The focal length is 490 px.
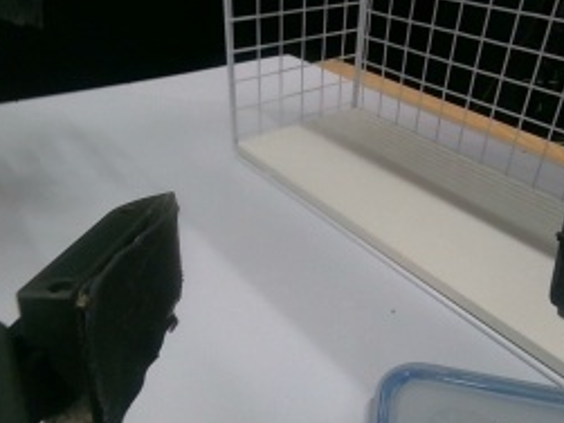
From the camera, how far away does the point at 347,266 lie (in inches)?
12.96

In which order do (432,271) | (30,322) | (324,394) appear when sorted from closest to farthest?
(30,322) → (324,394) → (432,271)

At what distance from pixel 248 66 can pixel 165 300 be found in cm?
63.5

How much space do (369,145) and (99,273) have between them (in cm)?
40.3

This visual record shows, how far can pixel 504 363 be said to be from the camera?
260mm

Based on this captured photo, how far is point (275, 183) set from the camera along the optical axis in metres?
0.416

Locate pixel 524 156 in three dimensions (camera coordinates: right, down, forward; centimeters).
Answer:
(23.3, -5.3, 45.1)

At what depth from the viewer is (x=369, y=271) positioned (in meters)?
0.325

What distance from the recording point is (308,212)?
0.383m

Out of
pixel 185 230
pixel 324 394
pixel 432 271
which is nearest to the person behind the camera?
pixel 324 394

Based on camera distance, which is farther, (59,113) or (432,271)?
(59,113)

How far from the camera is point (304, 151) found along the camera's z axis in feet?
1.434

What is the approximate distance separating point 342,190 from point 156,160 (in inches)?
6.94

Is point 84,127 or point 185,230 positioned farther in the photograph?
point 84,127

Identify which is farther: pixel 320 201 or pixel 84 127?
pixel 84 127

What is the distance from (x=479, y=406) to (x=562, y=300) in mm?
112

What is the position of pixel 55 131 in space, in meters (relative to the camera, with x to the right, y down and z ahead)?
(-0.222, -0.079, 0.495)

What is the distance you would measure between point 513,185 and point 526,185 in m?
0.011

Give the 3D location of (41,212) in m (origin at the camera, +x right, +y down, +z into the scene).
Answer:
(-0.179, 0.001, 0.378)

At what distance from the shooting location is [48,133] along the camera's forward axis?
0.491 metres

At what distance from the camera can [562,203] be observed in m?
0.367

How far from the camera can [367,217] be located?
13.92 inches

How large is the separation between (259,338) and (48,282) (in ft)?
0.726
